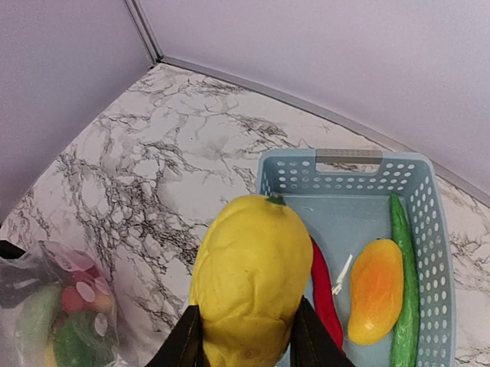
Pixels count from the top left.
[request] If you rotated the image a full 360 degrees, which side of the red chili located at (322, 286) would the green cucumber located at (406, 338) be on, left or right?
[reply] Right
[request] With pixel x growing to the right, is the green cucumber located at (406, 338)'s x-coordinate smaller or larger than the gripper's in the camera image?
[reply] Larger
